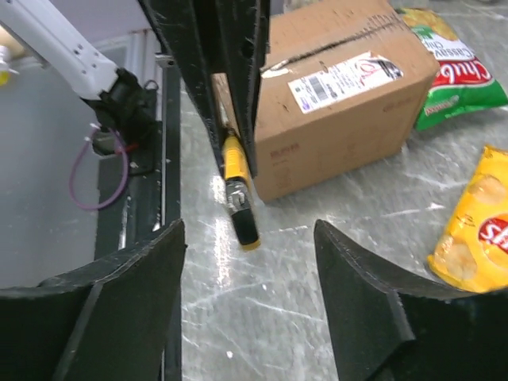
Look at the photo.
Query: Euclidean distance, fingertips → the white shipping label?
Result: approx. 309 mm
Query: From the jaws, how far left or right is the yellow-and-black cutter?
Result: left 5 mm
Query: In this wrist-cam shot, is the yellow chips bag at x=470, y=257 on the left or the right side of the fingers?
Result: right
